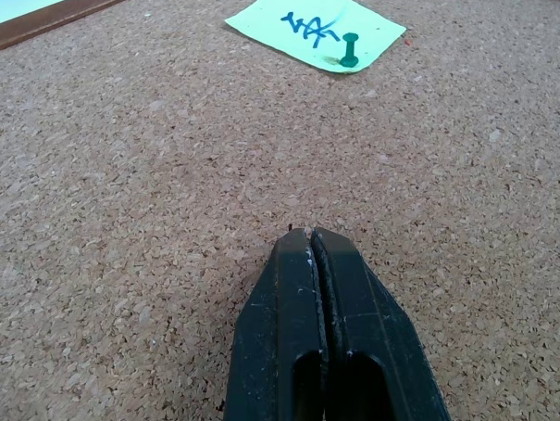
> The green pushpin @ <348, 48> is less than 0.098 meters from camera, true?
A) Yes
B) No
B) No
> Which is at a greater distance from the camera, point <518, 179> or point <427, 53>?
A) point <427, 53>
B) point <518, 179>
A) point <427, 53>
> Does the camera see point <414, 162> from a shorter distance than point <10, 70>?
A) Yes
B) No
A) Yes
